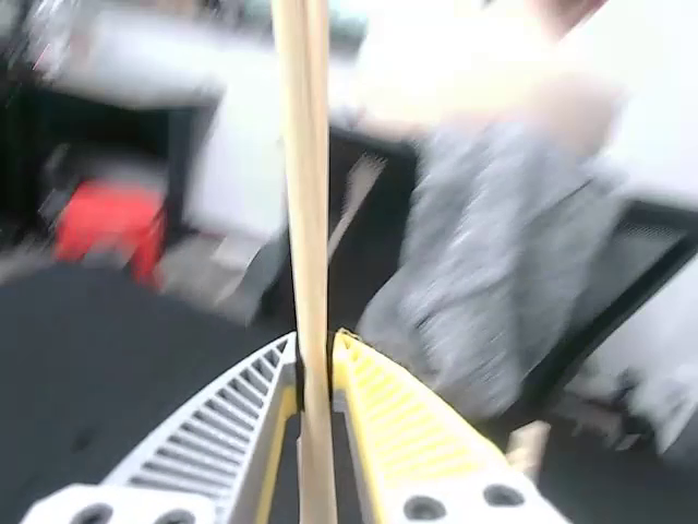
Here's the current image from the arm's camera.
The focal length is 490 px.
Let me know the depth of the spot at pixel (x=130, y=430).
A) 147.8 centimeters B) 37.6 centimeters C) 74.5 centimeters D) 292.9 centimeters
B
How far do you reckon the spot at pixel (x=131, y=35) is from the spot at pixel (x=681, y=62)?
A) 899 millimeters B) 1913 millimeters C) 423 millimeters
B
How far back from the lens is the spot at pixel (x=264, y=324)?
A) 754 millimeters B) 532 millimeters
B
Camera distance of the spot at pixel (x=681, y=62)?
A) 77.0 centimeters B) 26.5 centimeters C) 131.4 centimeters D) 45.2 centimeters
C
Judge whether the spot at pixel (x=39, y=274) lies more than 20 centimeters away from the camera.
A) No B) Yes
B
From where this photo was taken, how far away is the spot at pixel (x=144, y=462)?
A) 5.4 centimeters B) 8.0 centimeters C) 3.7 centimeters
B
